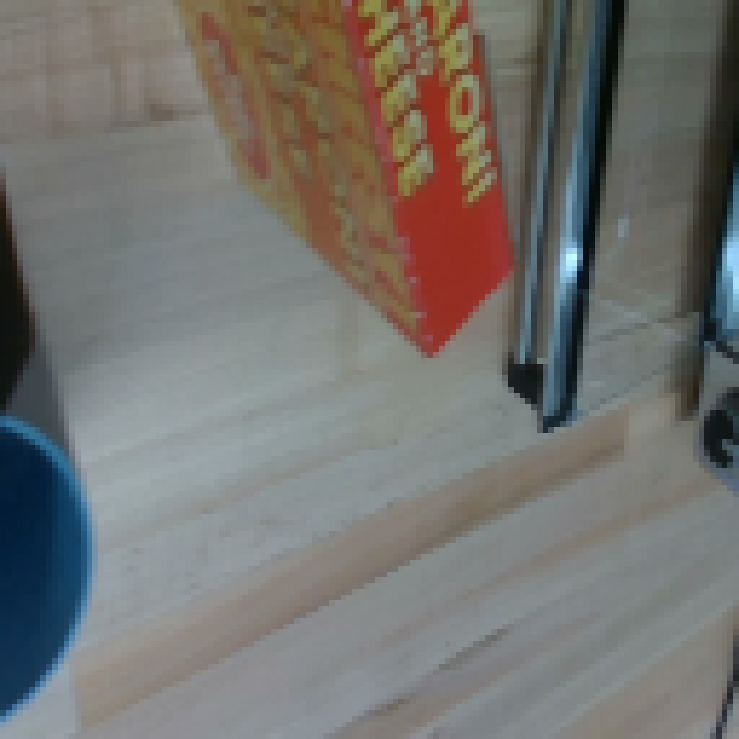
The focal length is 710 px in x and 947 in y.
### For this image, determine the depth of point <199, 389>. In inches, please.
Roughly 13.8 inches.

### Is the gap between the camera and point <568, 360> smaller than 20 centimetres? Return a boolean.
False

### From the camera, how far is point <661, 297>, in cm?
It's 51.5 centimetres away.

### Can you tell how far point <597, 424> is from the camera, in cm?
Close to 52.2 centimetres.

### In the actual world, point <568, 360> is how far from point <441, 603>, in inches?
Roughly 6.0 inches in a straight line.

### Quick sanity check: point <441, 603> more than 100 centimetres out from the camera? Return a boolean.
False

